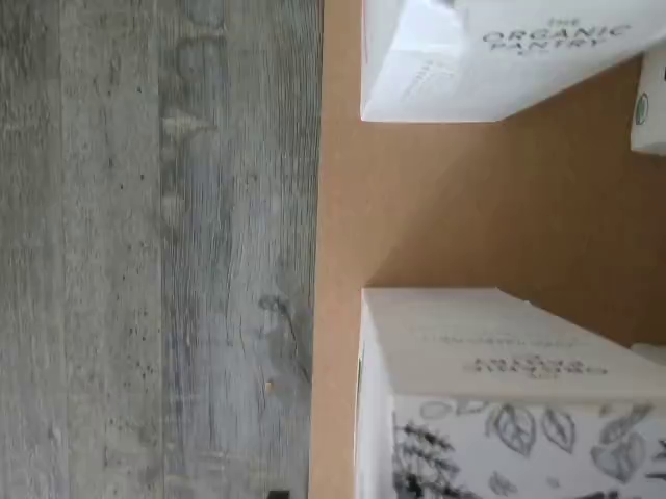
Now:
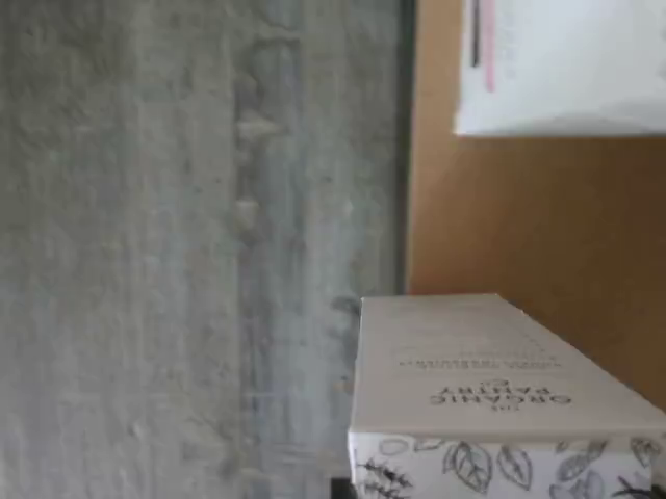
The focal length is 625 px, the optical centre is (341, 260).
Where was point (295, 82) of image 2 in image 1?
[220, 80]
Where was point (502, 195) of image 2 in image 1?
[410, 181]
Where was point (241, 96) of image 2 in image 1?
[166, 93]
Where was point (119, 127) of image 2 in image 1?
[44, 123]
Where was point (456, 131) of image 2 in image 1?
[361, 117]
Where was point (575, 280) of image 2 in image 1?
[487, 266]
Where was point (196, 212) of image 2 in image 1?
[119, 208]
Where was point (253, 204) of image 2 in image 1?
[178, 200]
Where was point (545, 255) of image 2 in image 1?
[456, 241]
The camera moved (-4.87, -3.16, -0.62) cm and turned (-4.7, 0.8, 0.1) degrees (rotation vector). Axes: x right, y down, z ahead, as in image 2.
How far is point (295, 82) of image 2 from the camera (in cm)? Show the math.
Match in image 1: (220, 80)
Lens distortion: small
Without the rotation = (220, 80) rotated by (4.7, -0.8, -0.1) degrees = (207, 23)
Shift in x = 207 - 295 = -88 px
Pixels from centre = 207 - 341 = -134 px
Depth = (focal length * move right - pixels from centre * move ahead) / shift = (625 * (-4.87) - (-134) * (-0.62)) / (-88) = (-3043.75 - 83.08) / (-88) = -3126.83 / (-88) = 35.5 cm
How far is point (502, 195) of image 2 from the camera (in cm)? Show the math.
Match in image 1: (410, 181)
Lens distortion: small
Without the rotation = (410, 181) rotated by (4.7, -0.8, -0.1) degrees = (402, 128)
Shift in x = 402 - 502 = -100 px
Pixels from centre = 402 - 341 = 61 px
Depth = (focal length * move right - pixels from centre * move ahead) / shift = (625 * (-4.87) - 61 * (-0.62)) / (-100) = (-3043.75 - (-37.82)) / (-100) = -3005.93 / (-100) = 30.1 cm
